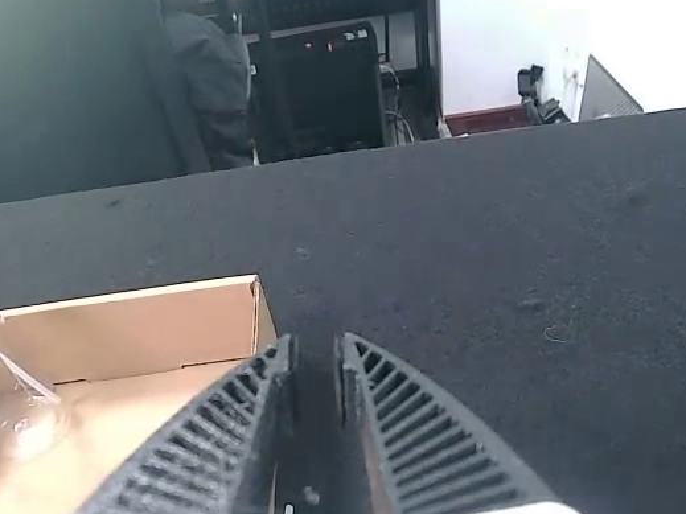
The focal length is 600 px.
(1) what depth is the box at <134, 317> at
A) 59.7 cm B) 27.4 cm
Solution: B
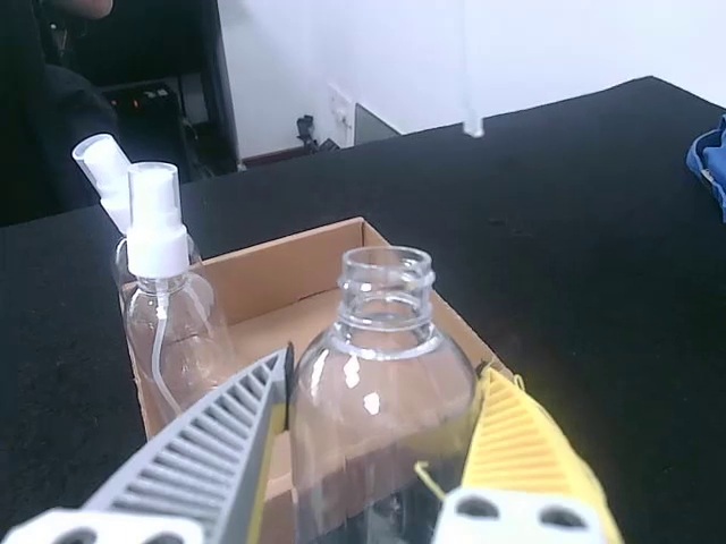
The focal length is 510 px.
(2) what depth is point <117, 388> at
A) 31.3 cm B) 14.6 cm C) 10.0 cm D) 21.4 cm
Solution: A
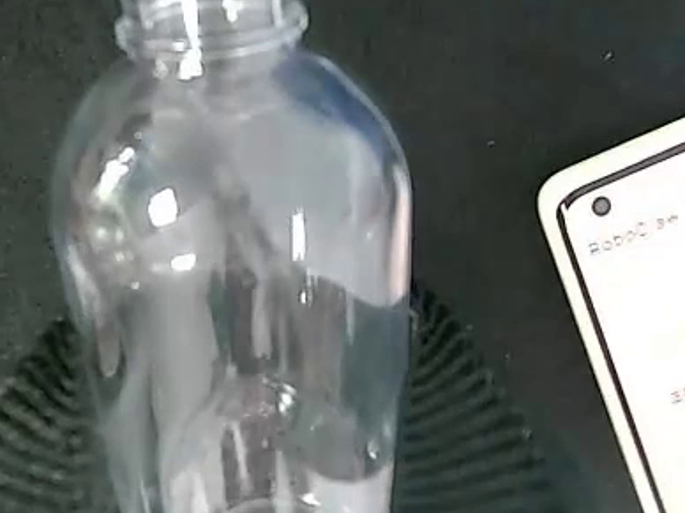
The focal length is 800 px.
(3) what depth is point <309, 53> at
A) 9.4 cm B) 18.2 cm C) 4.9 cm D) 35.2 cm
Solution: B
